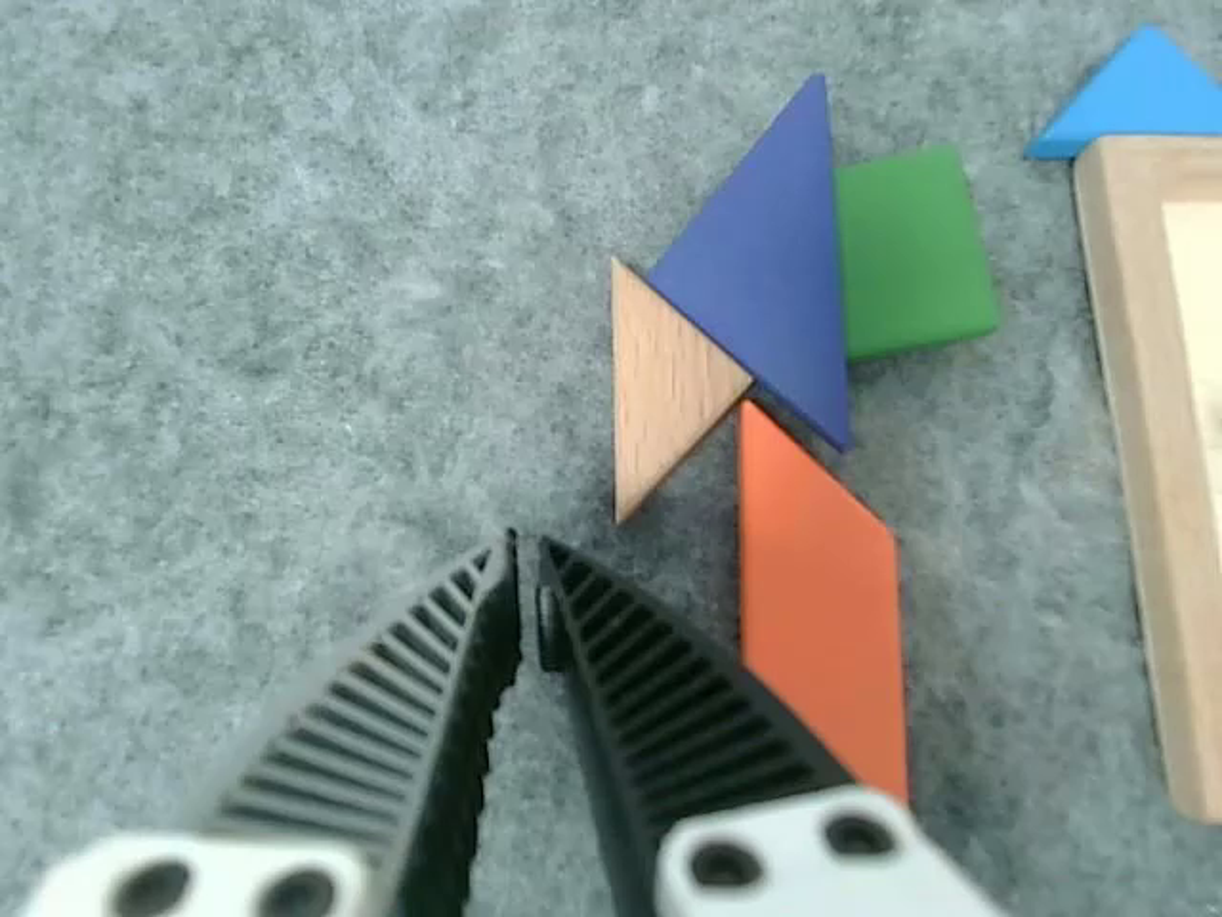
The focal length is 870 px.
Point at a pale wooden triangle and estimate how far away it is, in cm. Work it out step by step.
Position in the image: (676, 381)
Edge pixels: (615, 390), (747, 388)
Size in pixels = sqrt((747 - 615)^2 + (390 - 388)^2) = 132 px
Physical size: about 2.1 cm
Distance from the camera = focal length * physical size / size in pixels = 870 * 2.1 / 132 = 13.8 cm
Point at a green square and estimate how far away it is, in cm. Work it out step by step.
Position in the image: (913, 262)
Edge pixels: (885, 159), (925, 344)
Size in pixels = sqrt((925 - 885)^2 + (344 - 159)^2) = 189 px
Physical size: about 3.1 cm
Distance from the camera = focal length * physical size / size in pixels = 870 * 3.1 / 189 = 14.3 cm
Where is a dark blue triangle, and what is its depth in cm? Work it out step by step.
Position in the image: (749, 272)
Edge pixels: (649, 274), (838, 261)
Size in pixels = sqrt((838 - 649)^2 + (274 - 261)^2) = 189 px
Physical size: about 2.9 cm
Distance from the camera = focal length * physical size / size in pixels = 870 * 2.9 / 189 = 13.3 cm
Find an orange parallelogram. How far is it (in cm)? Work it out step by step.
Position in the image: (821, 564)
Edge pixels: (742, 606), (899, 599)
Size in pixels = sqrt((899 - 742)^2 + (606 - 599)^2) = 157 px
Physical size: about 2.3 cm
Distance from the camera = focal length * physical size / size in pixels = 870 * 2.3 / 157 = 12.7 cm
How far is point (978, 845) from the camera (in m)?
0.136
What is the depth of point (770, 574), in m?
0.127
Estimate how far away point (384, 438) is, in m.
0.143
